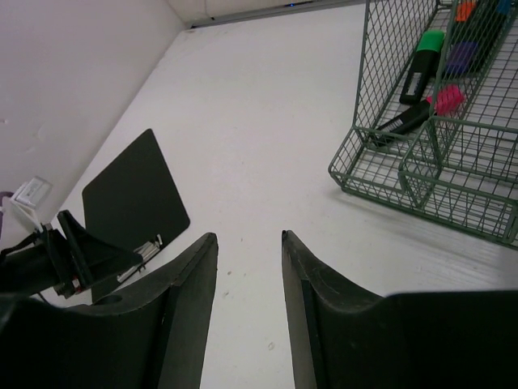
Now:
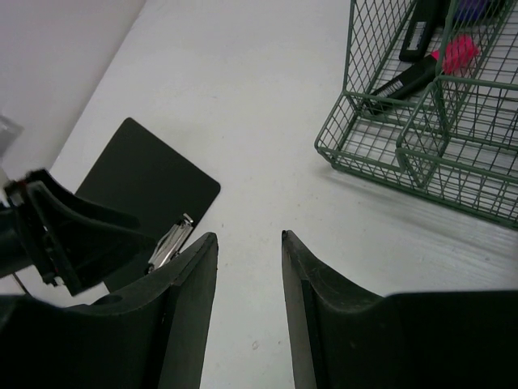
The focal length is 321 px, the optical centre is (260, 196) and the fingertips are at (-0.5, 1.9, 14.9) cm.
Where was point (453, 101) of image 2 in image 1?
[445, 137]
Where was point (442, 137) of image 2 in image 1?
[435, 166]
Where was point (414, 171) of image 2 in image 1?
[413, 192]
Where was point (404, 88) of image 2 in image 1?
[403, 126]
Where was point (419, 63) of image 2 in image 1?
[416, 106]
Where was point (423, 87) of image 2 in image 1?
[419, 125]
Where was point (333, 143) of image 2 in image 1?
[344, 169]
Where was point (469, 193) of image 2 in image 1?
[460, 211]
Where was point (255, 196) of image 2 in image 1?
[272, 214]
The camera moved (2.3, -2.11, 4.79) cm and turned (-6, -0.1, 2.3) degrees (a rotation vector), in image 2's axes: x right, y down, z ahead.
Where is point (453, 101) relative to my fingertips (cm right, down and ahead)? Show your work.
Match in image 1: (445, 137)
Lens distortion: small
With the camera's turn undone = (445, 137) rotated by (6, 0.1, -2.3) degrees = (447, 94)
Shift in y = 94 − 101 = -7 px, too small to triangulate
Depth ≈ 28.4 cm
Right of the camera ≈ 17.3 cm
Down from the camera ≈ -8.5 cm
Offset = (right, down, depth) − fingertips = (17.3, -8.5, 28.4) − (-0.5, 1.9, 14.9) = (17.8, -10.4, 13.5) cm
Would the fingertips close on that exact spot? no
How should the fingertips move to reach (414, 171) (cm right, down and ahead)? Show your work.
Match in image 1: (413, 192)
Lens distortion: small
With the camera's turn undone = (413, 192) rotated by (6, 0.1, -2.3) degrees = (414, 152)
Shift in y = 152 − 171 = -19 px
Pixels from centre = 152 − 196 = -44 px
Depth = (focal length × move down − pixels from centre × move ahead) ÷ shift = (321 × (-2.11) − (-44) × 4.79) ÷ (-19) = (-677.31 − (-210.76)) ÷ (-19) = -466.55 ÷ (-19) = 24.6 cm
Right of the camera ≈ 11.9 cm
Down from the camera ≈ -2.0 cm
Offset = (right, down, depth) − fingertips = (11.9, -2.0, 24.6) − (-0.5, 1.9, 14.9) = (12.4, -3.9, 9.7) cm
Would the fingertips close on that exact spot? no
